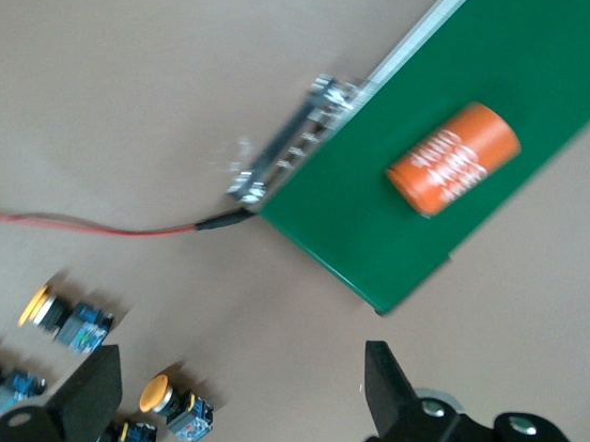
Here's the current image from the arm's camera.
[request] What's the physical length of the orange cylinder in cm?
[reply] ~8.6 cm
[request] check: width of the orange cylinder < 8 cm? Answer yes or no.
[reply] Yes
